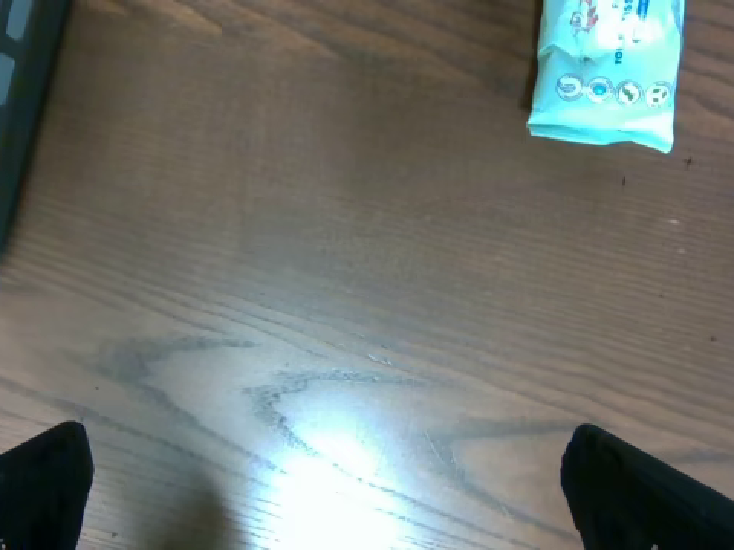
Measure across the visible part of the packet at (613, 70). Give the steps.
Actual span ~ 6.9 cm
Edges: (538, 63), (676, 76)
Apparent span = sqrt((676 - 538)**2 + (76 - 63)**2) = 139 px
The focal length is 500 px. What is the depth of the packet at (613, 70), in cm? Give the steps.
Distance from the camera = focal length * actual span / apparent span = 500 * 6.9 / 139 = 24.8 cm
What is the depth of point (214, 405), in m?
0.314
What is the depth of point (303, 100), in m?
0.302
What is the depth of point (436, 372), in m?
0.307
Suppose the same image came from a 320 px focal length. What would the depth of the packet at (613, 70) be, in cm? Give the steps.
Distance from the camera = focal length * actual span / apparent span = 320 * 6.9 / 139 = 15.9 cm
